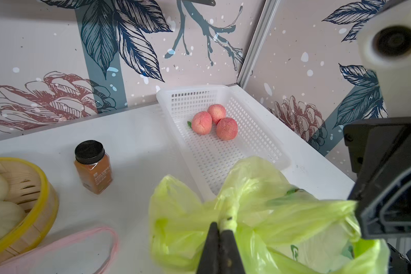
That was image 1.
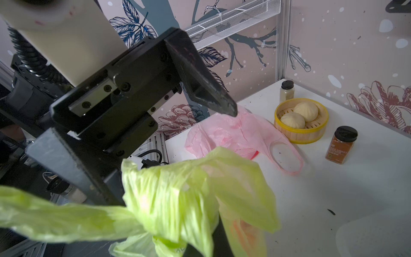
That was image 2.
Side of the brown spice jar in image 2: right.
